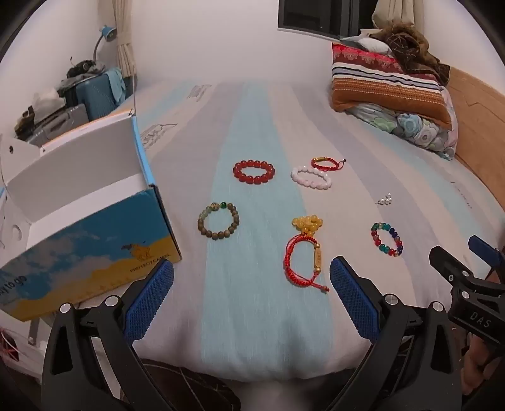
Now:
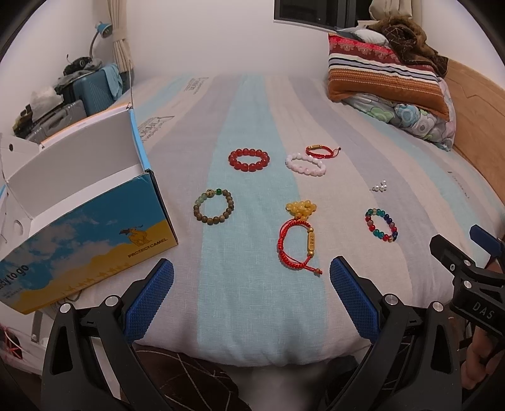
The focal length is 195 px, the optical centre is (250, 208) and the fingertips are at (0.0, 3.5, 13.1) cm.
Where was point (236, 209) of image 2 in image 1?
[242, 224]
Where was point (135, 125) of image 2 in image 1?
[138, 134]
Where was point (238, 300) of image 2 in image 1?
[243, 320]
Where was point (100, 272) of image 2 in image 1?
[100, 285]
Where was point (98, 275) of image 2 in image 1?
[98, 288]
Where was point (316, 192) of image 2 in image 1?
[322, 206]
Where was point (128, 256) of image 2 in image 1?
[130, 271]
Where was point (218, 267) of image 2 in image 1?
[222, 285]
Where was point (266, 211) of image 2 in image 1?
[272, 227]
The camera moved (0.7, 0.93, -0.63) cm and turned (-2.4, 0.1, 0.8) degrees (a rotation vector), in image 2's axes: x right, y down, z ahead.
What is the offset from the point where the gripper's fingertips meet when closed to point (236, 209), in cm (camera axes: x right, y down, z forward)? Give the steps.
In image 1: (242, 224)
Lens distortion: small
Without the rotation = (242, 224) rotated by (2.4, -0.1, -0.8) degrees = (242, 216)
Parallax in y = 216 - 209 = 7 px, too small to triangulate
Depth by eye: about 27.4 cm
Right of the camera = (x - centre x) * depth / focal length = (236 - 250) * 27.4 / 195 = -2.0 cm
Down from the camera = (y - centre y) * depth / focal length = (209 - 208) * 27.4 / 195 = 0.1 cm
Offset = (right, down, depth) - fingertips = (-2.0, 0.1, 27.4) - (0.0, 3.5, 13.1) = (-2.0, -3.4, 14.3) cm
Between the fingers? no
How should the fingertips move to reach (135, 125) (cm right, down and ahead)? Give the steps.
In image 1: (138, 134)
Lens distortion: too large to triangulate
Depth by eye: about 21.2 cm
Right of the camera: about -15.5 cm
Down from the camera: about -11.1 cm
Offset = (right, down, depth) - fingertips = (-15.5, -11.1, 21.2) - (0.0, 3.5, 13.1) = (-15.5, -14.6, 8.1) cm
Between the fingers? no
